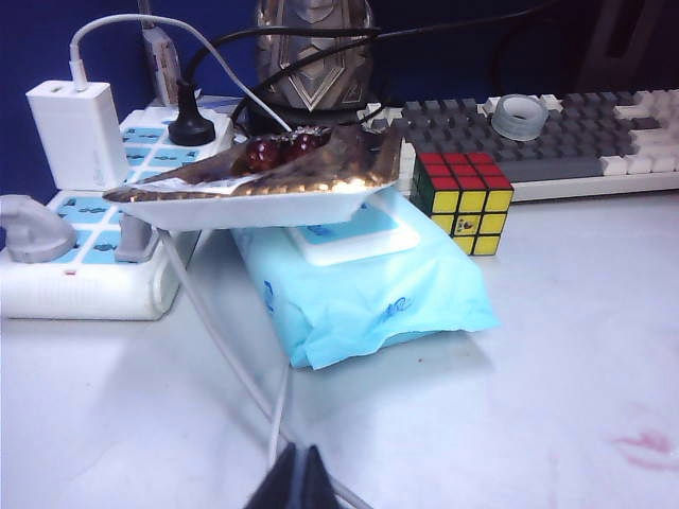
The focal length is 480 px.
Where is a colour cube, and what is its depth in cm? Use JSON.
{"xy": [463, 191], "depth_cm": 31.7}
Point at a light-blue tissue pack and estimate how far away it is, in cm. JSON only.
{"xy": [333, 313], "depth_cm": 24.4}
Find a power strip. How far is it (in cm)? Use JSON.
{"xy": [83, 285], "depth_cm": 27.0}
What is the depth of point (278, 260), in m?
0.27
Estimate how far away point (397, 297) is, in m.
0.26
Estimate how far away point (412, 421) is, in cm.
24.1
